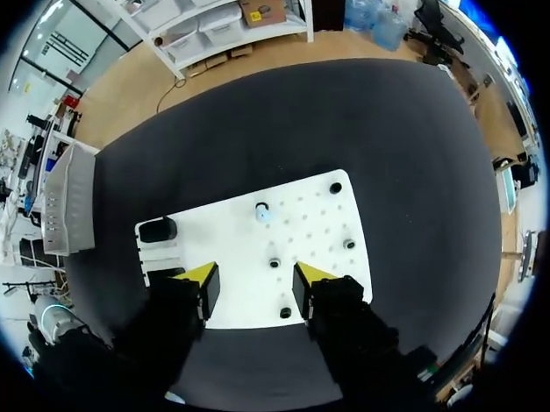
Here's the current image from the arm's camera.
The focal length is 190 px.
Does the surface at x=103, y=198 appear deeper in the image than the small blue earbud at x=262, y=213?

Yes.

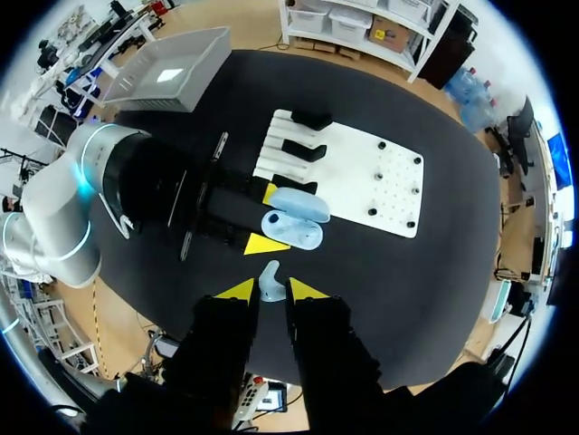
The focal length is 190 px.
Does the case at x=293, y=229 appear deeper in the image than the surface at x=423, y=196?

No.

